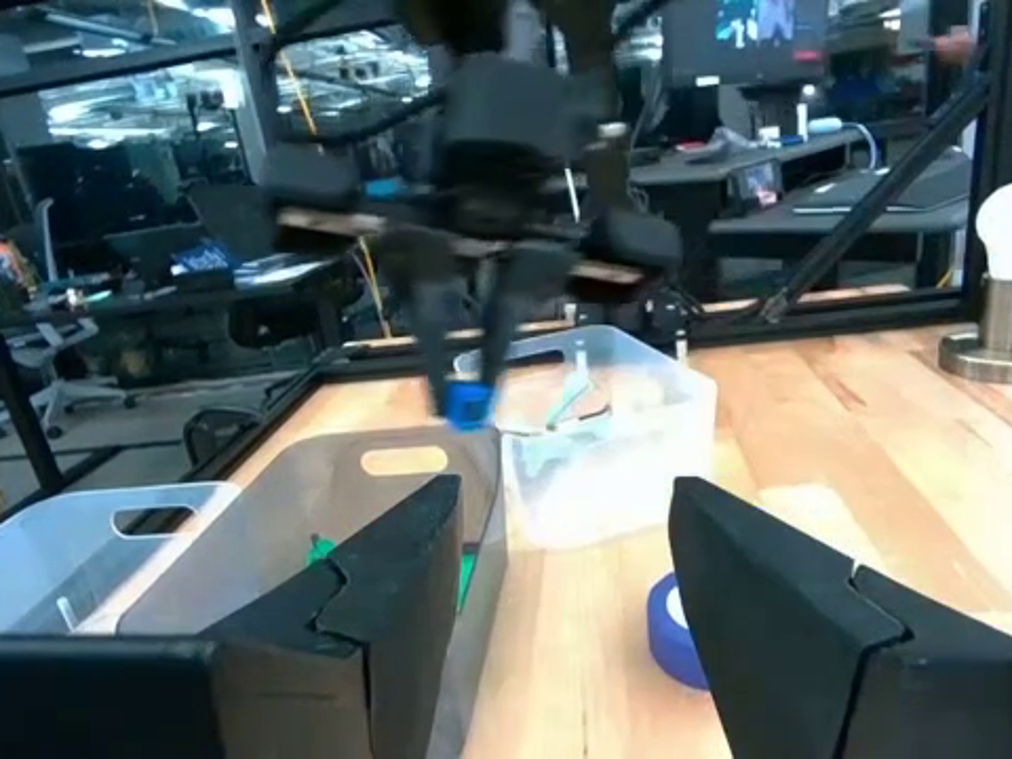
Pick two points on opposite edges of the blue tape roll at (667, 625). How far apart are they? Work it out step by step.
True size: about 4.6 cm
Opposite edges: (655, 587), (683, 684)
Size in the image = sqrt((683 - 655)^2 + (684 - 587)^2) = 101 px
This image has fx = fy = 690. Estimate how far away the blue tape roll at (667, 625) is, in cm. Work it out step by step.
Depth = focal length * true size / size in the image = 690 * 4.6 / 101 = 31.4 cm
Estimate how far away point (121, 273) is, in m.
2.464
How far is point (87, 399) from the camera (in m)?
3.555
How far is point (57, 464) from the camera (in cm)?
301.9
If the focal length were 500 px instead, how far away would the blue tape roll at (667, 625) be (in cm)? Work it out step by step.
Depth = focal length * true size / size in the image = 500 * 4.6 / 101 = 22.8 cm
